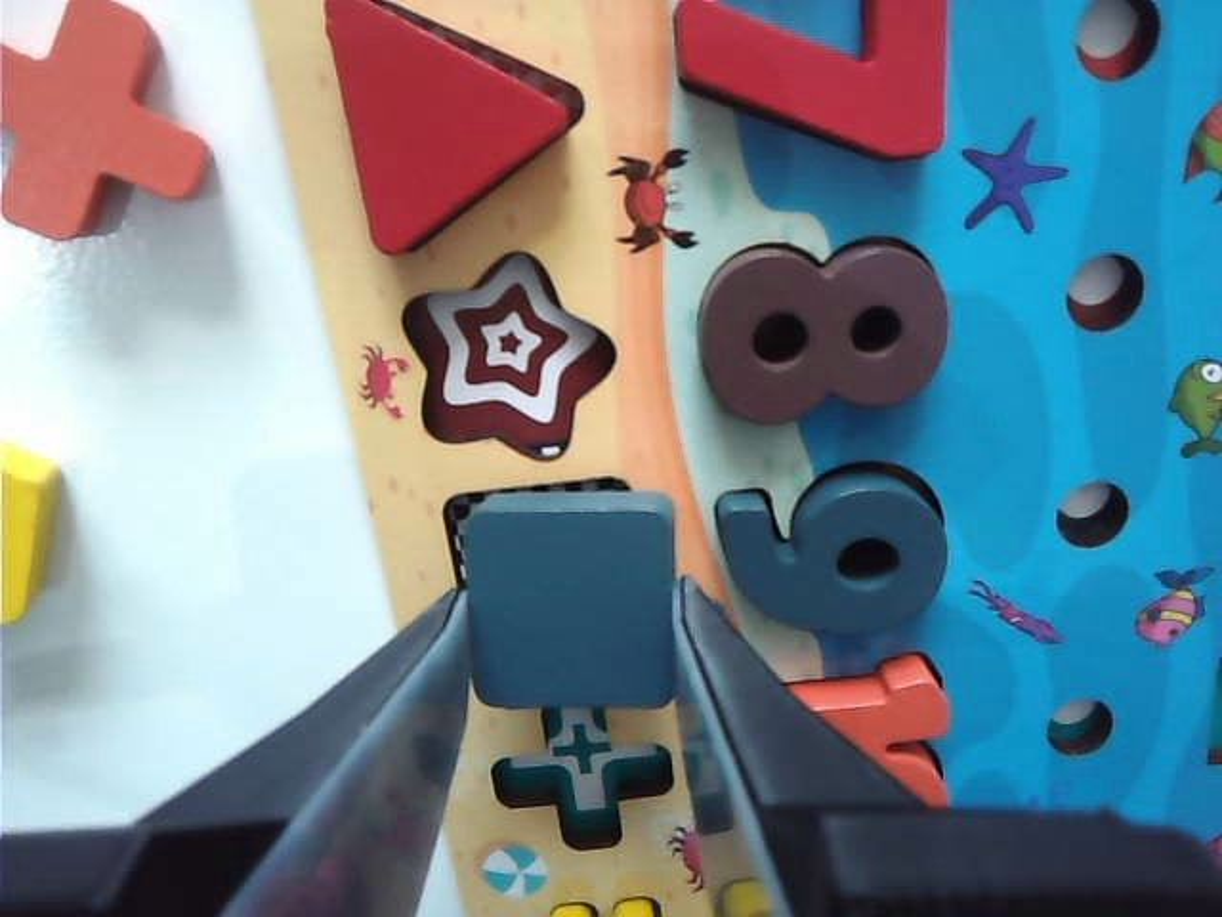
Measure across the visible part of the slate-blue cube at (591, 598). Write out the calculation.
Real size ≈ 2.8 cm
Endpoints: (468, 598), (673, 598)
Size in pixels = 673 − 468 = 205 px
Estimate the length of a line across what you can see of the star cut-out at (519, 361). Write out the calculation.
Real size ≈ 3.4 cm
Endpoints: (423, 406), (595, 327)
Size in pixels = √((595 − 423)² + (406 − 327)²) = 189 px
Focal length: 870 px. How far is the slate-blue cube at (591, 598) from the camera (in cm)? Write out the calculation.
Depth = focal length × real size ÷ size in pixels = 870 × 2.8 ÷ 205 = 11.9 cm
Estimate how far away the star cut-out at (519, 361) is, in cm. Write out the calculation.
Depth = focal length × real size ÷ size in pixels = 870 × 3.4 ÷ 189 = 15.7 cm
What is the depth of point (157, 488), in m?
0.155
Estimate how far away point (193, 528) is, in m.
0.158
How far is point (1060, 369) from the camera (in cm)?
15.0
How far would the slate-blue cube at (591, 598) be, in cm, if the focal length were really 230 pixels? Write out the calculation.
Depth = focal length × real size ÷ size in pixels = 230 × 2.8 ÷ 205 = 3.1 cm
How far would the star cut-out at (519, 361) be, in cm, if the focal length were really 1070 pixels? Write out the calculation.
Depth = focal length × real size ÷ size in pixels = 1070 × 3.4 ÷ 189 = 19.2 cm
